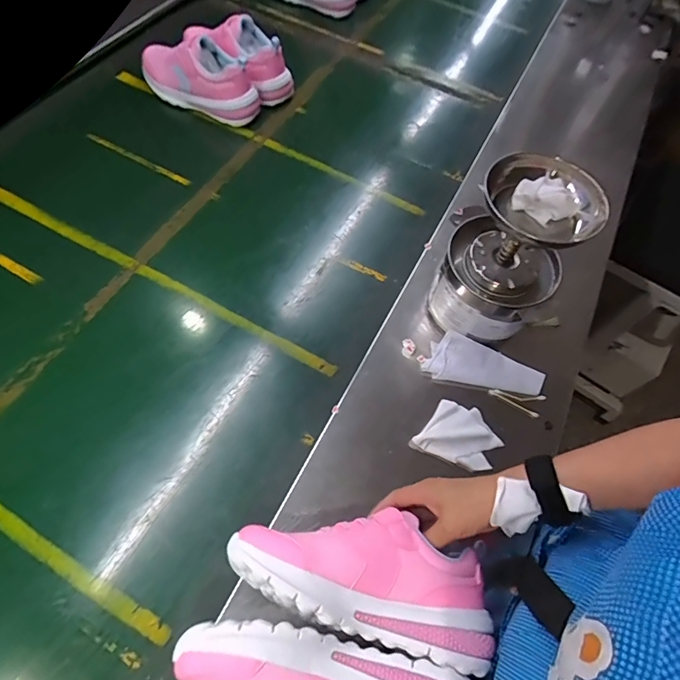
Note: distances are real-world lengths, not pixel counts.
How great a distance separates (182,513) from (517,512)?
0.361 metres

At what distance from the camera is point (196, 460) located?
1.759ft

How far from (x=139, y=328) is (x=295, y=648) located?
0.438m

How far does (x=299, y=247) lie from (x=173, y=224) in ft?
0.680

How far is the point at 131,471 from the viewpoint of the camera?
517 mm

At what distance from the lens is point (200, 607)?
460mm

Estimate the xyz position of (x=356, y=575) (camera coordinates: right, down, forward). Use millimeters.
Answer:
(15, 210, 389)

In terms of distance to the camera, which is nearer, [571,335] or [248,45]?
[248,45]

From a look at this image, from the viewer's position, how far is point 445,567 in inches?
16.11

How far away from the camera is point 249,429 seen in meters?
0.561

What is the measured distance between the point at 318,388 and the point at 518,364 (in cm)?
27.4

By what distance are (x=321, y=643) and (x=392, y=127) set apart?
3.298 ft

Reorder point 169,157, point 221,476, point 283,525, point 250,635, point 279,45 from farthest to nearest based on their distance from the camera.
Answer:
point 169,157, point 279,45, point 221,476, point 283,525, point 250,635

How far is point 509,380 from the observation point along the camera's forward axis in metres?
0.584

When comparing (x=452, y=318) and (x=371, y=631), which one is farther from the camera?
(x=452, y=318)

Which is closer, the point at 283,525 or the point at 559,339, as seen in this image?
the point at 283,525

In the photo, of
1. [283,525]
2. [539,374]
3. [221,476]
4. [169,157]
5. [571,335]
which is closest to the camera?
[283,525]

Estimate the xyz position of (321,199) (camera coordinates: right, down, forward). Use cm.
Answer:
(-3.2, -24.1, 75.0)

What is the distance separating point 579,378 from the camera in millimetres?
1279

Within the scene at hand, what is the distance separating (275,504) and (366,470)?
0.116 metres

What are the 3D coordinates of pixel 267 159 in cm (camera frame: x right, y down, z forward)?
(-12.8, -31.8, 76.8)

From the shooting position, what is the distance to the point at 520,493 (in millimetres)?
390

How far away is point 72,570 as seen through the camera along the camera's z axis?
468 millimetres
